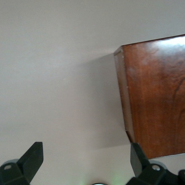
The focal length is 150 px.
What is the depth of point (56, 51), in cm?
60.8
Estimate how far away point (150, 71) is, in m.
0.405
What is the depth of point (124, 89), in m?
0.473
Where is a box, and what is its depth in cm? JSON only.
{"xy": [171, 93], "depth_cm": 41.4}
